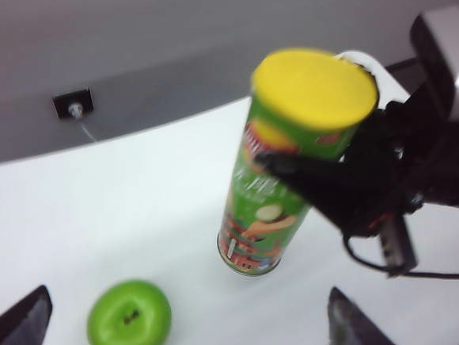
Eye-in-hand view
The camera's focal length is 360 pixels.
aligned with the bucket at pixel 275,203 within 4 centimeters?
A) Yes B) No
B

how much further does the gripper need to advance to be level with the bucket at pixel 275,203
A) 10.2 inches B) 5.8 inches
B

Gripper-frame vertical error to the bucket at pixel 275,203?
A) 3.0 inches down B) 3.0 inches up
A

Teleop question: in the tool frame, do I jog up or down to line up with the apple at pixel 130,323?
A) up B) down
B

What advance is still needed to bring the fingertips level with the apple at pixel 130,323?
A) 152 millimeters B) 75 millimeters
A

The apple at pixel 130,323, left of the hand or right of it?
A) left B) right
A

